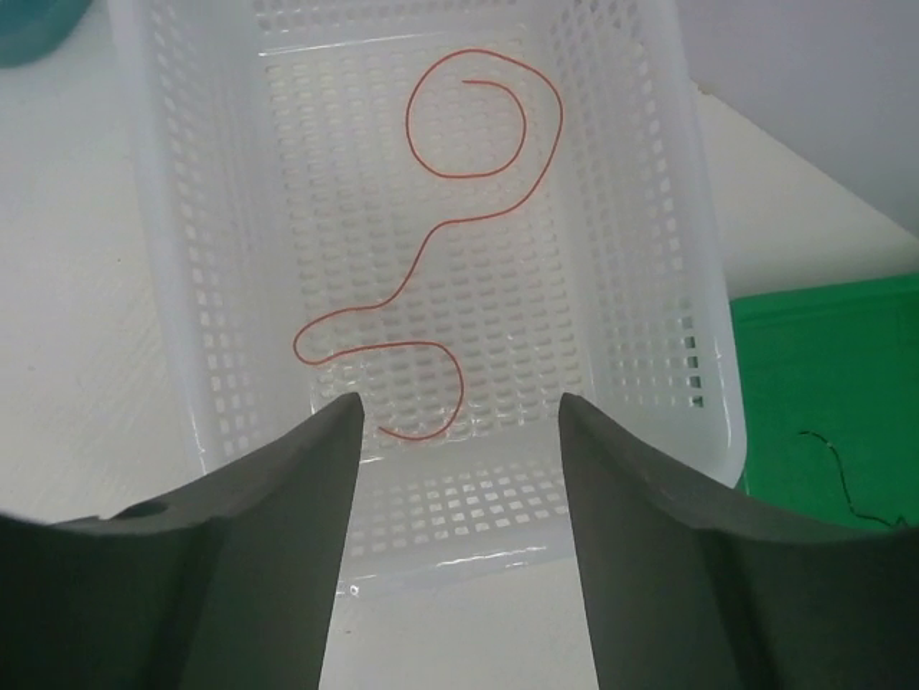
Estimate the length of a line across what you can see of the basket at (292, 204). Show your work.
Real span ≈ 26.9 cm
Edges: (160, 307), (713, 221)
Span in the image = sqrt((713 - 160)^2 + (307 - 221)^2) = 560 px
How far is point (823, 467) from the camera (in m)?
0.403
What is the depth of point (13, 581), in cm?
4.1
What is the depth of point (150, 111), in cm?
25.3
